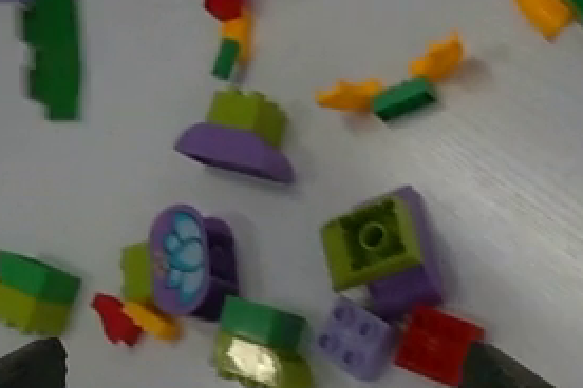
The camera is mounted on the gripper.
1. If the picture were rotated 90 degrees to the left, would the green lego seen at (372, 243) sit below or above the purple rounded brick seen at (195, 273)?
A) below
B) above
B
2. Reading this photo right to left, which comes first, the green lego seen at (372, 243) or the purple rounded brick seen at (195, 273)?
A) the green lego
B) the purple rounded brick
A
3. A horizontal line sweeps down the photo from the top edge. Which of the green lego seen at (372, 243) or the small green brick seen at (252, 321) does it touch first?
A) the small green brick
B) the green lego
B
